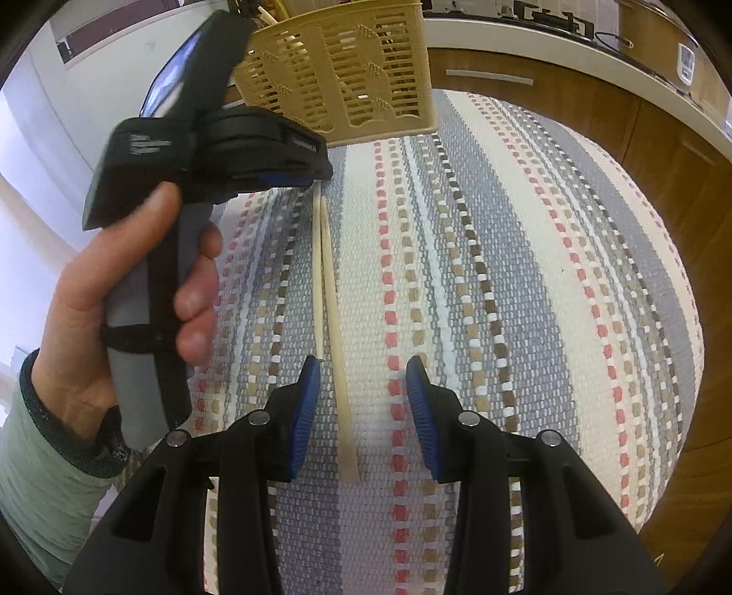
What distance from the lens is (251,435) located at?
69 mm

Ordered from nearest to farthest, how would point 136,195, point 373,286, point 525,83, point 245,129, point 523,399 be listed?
point 136,195, point 245,129, point 523,399, point 373,286, point 525,83

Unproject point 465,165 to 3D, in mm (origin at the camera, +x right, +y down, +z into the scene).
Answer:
(82, -109, 203)

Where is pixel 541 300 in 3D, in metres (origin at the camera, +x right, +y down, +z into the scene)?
(0.100, 0.002, 0.138)

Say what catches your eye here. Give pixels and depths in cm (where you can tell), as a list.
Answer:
- cooker (659,32)
- striped cloth (503,274): 15.1 cm
- basket (347,68): 18.1 cm

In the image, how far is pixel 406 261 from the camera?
16.9cm

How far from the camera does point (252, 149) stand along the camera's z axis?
0.306 ft

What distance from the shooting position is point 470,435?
2.68 inches

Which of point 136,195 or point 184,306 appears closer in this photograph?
point 136,195

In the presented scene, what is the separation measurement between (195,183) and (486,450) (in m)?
0.128

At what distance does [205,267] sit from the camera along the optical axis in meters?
0.116

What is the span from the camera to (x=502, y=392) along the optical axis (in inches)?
4.76

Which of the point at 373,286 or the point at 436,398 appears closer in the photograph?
the point at 436,398

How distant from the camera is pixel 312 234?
0.196m

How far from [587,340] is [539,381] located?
1.58 inches

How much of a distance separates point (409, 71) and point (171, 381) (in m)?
0.277

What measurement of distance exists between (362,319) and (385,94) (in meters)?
0.202

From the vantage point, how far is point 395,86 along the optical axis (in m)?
0.198
